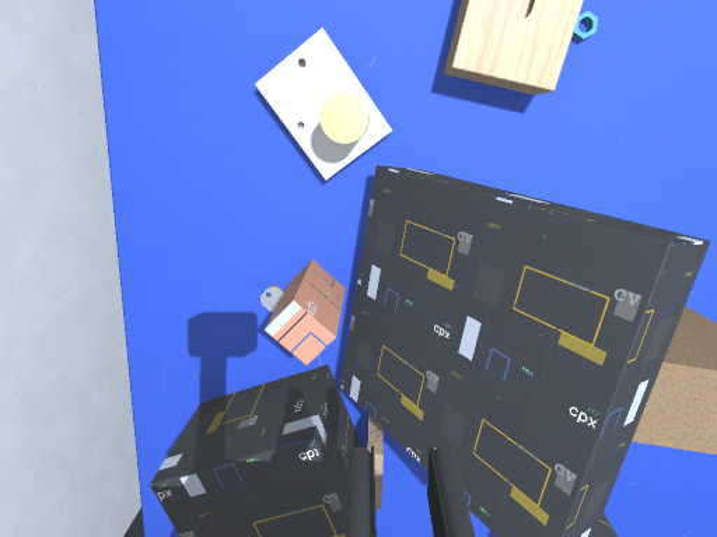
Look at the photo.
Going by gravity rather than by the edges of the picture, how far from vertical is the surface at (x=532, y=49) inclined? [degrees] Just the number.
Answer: 90
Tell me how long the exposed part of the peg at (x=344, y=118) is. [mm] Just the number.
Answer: 36
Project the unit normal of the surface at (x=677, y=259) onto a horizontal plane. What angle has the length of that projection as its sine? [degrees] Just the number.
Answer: 38
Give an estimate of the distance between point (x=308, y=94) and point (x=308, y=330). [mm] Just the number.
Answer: 142
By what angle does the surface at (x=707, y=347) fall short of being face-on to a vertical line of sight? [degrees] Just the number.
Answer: 90
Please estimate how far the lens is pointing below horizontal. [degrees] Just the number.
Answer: 73
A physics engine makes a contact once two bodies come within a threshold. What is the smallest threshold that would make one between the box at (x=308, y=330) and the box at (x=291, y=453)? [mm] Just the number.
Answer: 43
